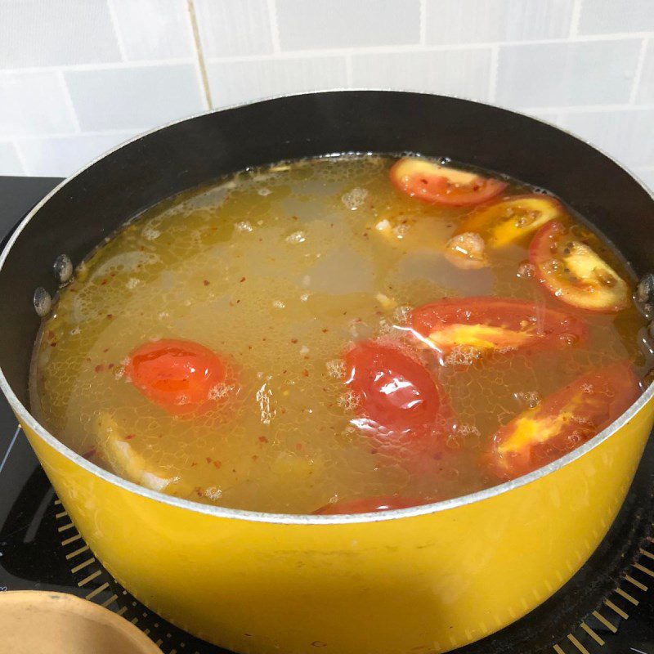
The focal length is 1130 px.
**Question:** How big is the red tomato wedge at column 494, row 326 along its longest side (mm)? Reply in plain English.
**Answer:** It measures roughly 62 millimeters.

**Question:** Can you tell how far the red tomato wedge at column 494, row 326 is from the camera (mm)? Reply in plain English.
**Answer:** Somewhere near 390 millimeters.

